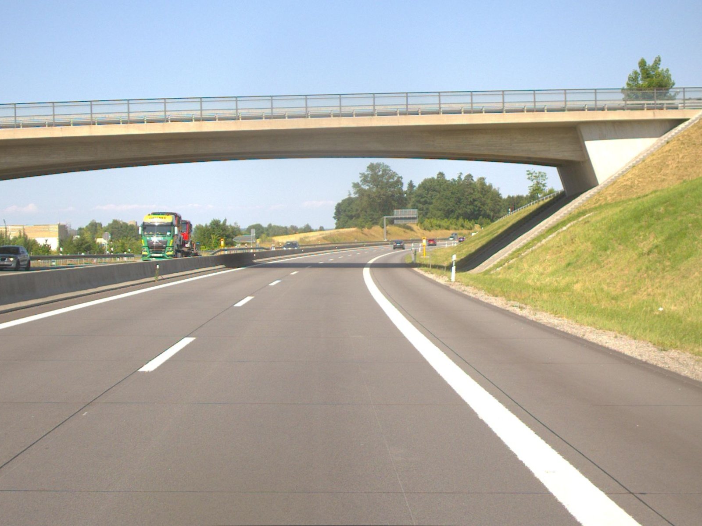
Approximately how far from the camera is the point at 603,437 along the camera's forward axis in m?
11.8

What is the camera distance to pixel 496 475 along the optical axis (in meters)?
9.83

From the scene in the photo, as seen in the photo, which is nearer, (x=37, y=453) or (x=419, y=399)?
(x=37, y=453)

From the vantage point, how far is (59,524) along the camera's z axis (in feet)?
26.2

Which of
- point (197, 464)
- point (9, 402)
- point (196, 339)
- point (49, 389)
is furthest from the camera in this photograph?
point (196, 339)

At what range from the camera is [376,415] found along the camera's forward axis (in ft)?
43.1

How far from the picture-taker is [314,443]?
11.3m

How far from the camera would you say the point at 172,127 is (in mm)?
79050

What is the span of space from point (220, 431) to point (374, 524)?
160 inches

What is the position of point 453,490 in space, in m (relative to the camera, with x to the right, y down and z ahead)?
(0.63, 1.38, 9.23)

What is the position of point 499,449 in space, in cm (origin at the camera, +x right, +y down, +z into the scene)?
(110, 137, 1114)

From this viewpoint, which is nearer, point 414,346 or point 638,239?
point 414,346

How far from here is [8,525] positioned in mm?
8030

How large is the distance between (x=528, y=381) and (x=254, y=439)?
5.59 m

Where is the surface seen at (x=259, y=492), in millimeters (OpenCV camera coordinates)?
(-557, 1384, 9132)

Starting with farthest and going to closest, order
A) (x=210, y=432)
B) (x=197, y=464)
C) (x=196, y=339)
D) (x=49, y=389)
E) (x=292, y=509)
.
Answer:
(x=196, y=339)
(x=49, y=389)
(x=210, y=432)
(x=197, y=464)
(x=292, y=509)

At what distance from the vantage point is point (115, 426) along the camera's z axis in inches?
477

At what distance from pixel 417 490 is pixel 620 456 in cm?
216

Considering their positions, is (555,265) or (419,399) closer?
(419,399)

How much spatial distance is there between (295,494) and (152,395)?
5.87 metres

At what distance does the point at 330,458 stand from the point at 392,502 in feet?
6.13

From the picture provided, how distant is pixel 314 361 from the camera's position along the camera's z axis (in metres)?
18.9

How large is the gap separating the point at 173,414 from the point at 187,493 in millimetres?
4040
